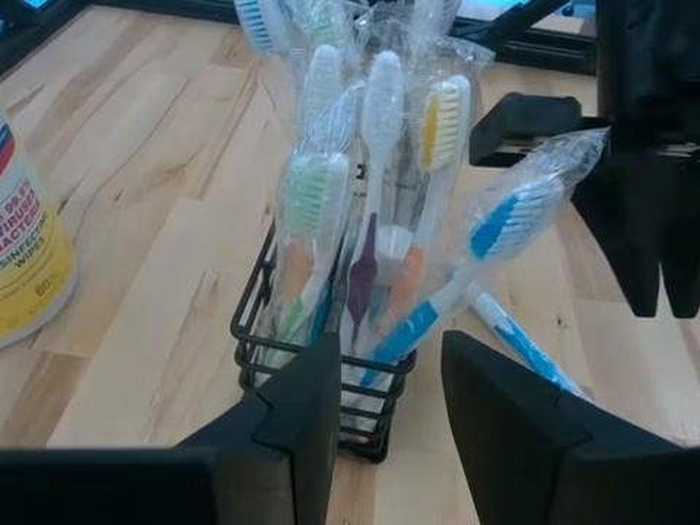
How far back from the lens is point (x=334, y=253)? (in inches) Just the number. 6.8
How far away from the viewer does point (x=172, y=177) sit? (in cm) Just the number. 39.6
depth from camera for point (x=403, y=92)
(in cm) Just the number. 15.1
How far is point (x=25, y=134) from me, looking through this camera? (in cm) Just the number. 41.3
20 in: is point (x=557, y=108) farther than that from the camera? Nope
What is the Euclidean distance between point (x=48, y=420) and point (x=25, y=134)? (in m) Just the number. 0.281
